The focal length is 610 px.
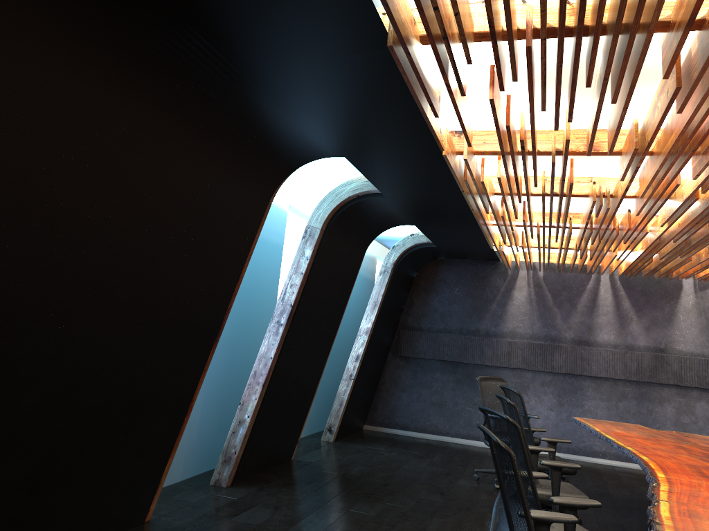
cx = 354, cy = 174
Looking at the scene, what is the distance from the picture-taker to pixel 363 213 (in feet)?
23.1

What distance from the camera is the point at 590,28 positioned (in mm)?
2791

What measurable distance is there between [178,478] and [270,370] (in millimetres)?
1378

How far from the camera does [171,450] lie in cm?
485

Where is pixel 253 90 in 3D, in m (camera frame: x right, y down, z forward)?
(-0.65, -0.53, 3.87)

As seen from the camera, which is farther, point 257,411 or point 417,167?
point 257,411

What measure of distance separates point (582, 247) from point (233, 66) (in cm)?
601

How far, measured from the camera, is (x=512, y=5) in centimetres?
255

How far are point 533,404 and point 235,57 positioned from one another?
340 inches

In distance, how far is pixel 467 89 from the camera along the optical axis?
4831 millimetres

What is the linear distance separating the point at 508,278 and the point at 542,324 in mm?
936

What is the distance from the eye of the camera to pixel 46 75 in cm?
288

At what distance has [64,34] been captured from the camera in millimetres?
2848

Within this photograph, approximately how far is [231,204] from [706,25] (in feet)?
10.9

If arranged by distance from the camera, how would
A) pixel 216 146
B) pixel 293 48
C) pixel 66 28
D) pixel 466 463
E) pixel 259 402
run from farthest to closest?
pixel 466 463 > pixel 259 402 > pixel 216 146 > pixel 293 48 > pixel 66 28

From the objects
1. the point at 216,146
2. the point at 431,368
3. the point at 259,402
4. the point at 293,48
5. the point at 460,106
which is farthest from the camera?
the point at 431,368

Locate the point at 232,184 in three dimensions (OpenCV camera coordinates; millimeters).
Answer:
(-926, 79, 4627)

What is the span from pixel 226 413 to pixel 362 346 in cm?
285

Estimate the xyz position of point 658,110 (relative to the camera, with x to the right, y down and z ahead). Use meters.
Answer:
(1.72, -0.36, 3.44)

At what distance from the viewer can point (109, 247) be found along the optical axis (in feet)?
11.8

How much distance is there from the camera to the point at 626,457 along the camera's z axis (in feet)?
30.7

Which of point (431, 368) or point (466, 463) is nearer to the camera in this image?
point (466, 463)

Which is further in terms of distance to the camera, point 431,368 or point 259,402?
point 431,368
